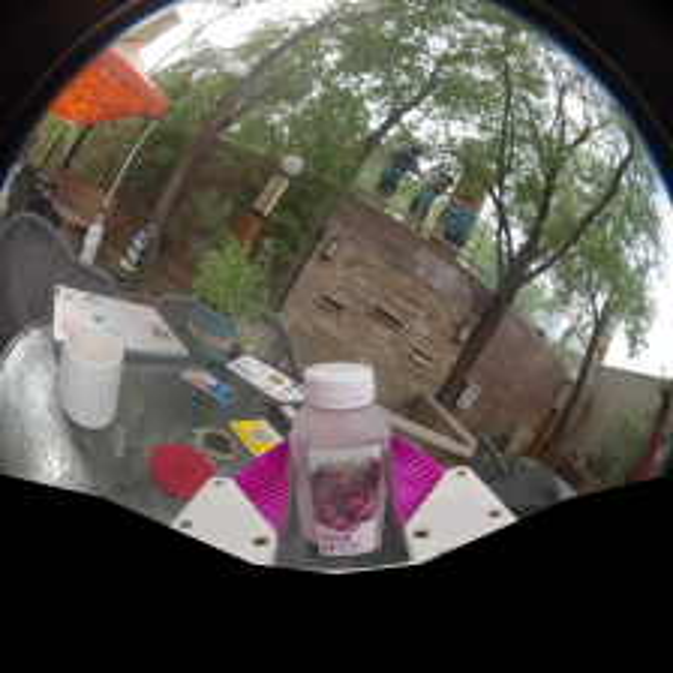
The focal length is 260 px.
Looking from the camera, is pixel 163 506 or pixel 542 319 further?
pixel 542 319

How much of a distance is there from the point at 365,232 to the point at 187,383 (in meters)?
3.080

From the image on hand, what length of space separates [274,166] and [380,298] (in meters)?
2.017

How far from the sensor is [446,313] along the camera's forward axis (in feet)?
11.242

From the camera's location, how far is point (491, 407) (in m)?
3.939

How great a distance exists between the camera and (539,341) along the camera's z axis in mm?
3815

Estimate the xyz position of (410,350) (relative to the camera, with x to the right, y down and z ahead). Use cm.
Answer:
(97.0, 20.2, 345.5)

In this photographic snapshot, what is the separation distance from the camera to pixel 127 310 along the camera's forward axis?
0.441 m

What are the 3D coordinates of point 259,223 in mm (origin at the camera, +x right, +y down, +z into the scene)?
(-727, -1033, 2211)

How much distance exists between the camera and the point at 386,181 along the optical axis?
299.1 cm

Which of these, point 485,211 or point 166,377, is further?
point 485,211

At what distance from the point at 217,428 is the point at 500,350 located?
14.489ft

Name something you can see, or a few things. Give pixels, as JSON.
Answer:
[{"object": "glass table", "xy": [37, 422]}, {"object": "small bottle", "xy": [338, 461]}, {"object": "white cup", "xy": [94, 377]}]

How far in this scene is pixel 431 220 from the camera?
3195 mm

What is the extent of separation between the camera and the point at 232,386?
0.513 m

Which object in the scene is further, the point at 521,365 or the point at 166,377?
the point at 521,365

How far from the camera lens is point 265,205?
2146 mm

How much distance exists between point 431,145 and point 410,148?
0.353 metres
